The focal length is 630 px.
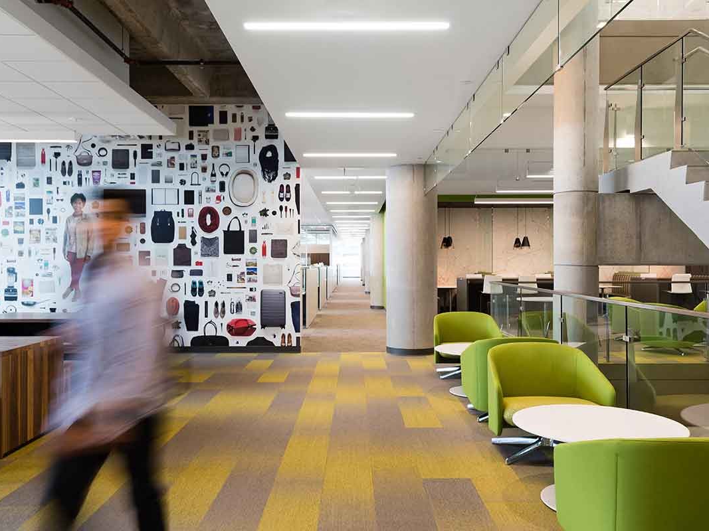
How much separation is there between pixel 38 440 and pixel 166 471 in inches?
57.9

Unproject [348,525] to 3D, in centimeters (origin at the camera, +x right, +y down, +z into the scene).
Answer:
(-3, 140, 341)

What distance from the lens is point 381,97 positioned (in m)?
5.75

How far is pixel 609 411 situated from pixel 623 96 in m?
4.83

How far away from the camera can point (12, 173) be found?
9.47 m

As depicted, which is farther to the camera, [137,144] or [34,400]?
[137,144]

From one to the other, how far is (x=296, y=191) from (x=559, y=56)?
6192mm

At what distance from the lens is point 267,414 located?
581cm

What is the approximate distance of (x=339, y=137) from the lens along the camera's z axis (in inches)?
300

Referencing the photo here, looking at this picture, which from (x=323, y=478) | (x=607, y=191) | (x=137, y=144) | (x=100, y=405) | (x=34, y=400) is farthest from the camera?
(x=137, y=144)

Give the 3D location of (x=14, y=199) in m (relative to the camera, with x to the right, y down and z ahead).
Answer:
(-5.09, -0.99, 9.46)

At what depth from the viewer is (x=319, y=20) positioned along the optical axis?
4.00m

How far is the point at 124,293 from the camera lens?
2584 mm

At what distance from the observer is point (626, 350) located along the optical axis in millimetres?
4534

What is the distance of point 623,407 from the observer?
179 inches

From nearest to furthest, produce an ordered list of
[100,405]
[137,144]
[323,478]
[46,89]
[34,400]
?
[100,405] < [323,478] < [34,400] < [46,89] < [137,144]

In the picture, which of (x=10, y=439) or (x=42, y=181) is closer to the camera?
(x=10, y=439)

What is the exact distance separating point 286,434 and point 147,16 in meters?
4.10

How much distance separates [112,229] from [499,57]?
10.5 feet

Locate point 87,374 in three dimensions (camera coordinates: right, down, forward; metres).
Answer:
(-1.07, 0.44, 2.53)

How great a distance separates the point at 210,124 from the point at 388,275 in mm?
3527

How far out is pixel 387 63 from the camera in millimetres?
4829

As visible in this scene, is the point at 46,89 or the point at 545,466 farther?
the point at 46,89
